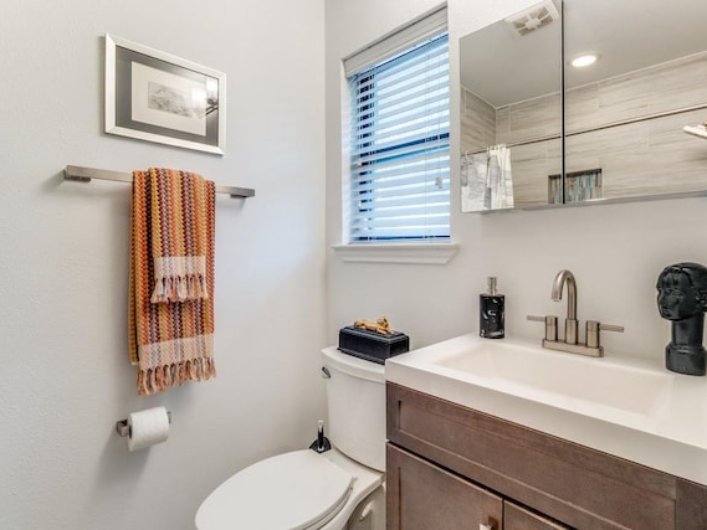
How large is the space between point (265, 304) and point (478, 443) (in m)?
1.08

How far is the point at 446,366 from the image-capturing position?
0.98 m

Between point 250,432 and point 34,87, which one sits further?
point 250,432

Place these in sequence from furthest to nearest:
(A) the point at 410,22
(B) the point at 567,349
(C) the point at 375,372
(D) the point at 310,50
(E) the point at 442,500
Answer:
1. (D) the point at 310,50
2. (A) the point at 410,22
3. (C) the point at 375,372
4. (B) the point at 567,349
5. (E) the point at 442,500

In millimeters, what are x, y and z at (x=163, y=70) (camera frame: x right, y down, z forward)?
(-656, -676, 1296)

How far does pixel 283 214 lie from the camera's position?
5.45ft

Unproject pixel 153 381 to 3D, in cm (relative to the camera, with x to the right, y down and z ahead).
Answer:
(-64, 38, 121)

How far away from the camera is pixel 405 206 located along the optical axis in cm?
157

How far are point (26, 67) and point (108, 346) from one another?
2.78 feet

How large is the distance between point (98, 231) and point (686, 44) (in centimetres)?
169

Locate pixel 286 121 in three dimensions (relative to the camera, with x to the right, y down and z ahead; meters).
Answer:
(-0.30, -0.65, 1.67)

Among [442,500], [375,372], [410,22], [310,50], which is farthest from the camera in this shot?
[310,50]

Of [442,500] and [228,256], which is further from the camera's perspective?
[228,256]

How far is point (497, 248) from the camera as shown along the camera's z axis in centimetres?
121

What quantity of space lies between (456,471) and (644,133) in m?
0.94

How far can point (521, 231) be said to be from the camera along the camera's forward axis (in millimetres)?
1158

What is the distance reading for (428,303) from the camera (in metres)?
1.41

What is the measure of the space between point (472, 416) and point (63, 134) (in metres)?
1.37

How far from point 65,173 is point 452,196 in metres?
1.24

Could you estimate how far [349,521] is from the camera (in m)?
1.26

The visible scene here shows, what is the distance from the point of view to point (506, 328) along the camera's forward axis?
1197mm

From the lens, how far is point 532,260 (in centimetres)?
113

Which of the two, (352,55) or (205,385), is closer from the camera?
(205,385)
